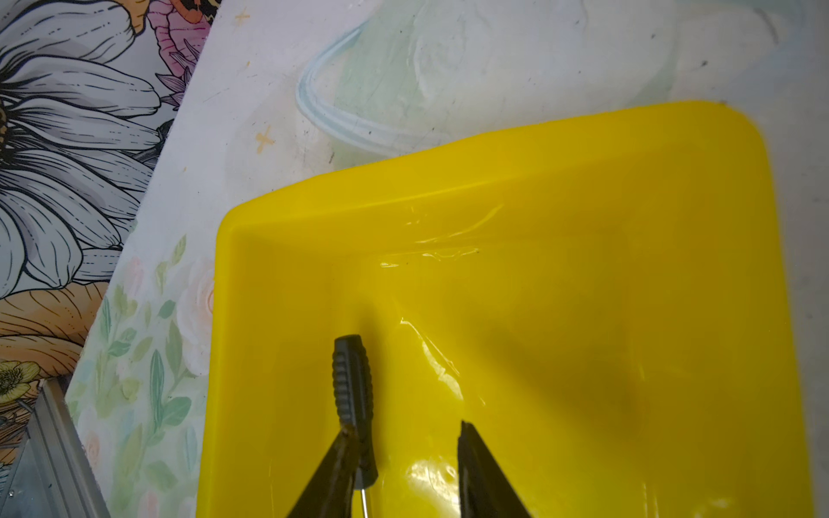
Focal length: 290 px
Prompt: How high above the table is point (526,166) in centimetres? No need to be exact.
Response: ~7 centimetres

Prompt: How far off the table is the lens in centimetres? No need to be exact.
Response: ~16 centimetres

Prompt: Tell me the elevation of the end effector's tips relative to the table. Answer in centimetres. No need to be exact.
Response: ~7 centimetres

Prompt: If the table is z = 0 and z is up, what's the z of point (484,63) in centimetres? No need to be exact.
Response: ~0 centimetres

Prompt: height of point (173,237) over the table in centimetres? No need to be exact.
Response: ~0 centimetres

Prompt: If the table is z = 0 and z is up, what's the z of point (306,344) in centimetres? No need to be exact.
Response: ~3 centimetres

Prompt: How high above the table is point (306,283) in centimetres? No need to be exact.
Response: ~3 centimetres

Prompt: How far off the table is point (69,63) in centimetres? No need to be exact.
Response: ~7 centimetres

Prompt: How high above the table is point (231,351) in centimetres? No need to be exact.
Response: ~7 centimetres

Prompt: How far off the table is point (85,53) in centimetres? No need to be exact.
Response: ~6 centimetres

